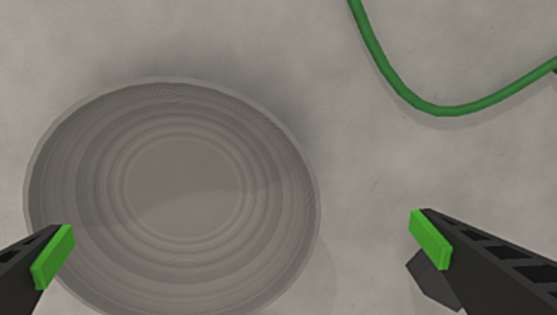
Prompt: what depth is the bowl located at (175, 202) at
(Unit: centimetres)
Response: approx. 26.7 centimetres

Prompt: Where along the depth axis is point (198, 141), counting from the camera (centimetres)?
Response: approx. 25.3 centimetres

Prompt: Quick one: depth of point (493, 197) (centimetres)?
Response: approx. 30.0 centimetres

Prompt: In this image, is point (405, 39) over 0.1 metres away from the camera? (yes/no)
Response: yes

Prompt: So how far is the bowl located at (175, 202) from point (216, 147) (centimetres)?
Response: approx. 4.9 centimetres

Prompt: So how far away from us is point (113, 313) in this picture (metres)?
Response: approx. 0.248 metres

